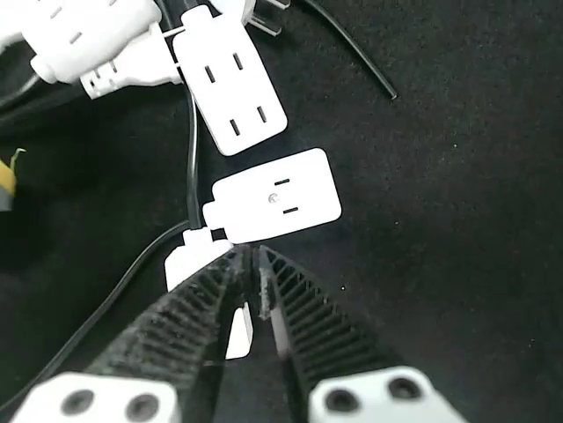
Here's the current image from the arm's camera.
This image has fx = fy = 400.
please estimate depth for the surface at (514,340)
18.9 cm or so.

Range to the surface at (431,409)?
7.2 cm, roughly.

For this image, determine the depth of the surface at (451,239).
18.4 cm from the camera.

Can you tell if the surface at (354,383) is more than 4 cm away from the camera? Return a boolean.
true

